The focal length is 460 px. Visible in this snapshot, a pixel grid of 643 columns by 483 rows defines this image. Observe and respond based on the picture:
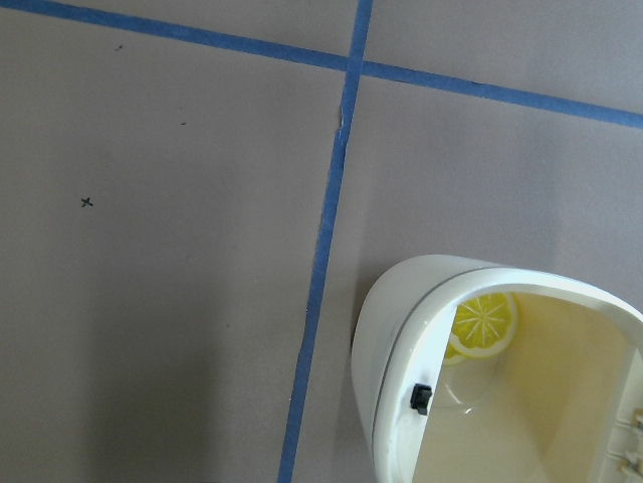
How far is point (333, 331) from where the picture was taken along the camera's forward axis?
0.335 m

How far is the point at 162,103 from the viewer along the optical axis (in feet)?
1.039

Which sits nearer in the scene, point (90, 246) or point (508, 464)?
point (508, 464)

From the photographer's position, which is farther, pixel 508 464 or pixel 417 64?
pixel 417 64

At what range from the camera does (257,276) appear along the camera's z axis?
0.329 metres

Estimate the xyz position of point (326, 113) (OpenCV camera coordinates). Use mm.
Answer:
(2, -88, 324)

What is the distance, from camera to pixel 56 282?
1.049 feet

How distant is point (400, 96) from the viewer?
32.7cm

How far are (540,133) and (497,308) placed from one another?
5.12 inches

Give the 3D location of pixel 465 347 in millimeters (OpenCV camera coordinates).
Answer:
(102, 77, 331)

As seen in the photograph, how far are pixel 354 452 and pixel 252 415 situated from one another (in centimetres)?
8.0

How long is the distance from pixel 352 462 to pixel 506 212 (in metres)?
0.215

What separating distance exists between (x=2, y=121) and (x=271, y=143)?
0.180 metres

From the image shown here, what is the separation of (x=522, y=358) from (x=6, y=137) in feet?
1.254

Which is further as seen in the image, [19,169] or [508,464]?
[19,169]

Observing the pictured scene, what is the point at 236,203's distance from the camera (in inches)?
12.78

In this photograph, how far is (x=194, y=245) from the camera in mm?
325

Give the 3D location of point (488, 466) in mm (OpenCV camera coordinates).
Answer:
(106, 144, 296)

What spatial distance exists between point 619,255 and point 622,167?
2.55 inches

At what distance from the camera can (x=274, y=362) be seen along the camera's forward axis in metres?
0.333

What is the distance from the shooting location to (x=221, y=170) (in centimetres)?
32.2
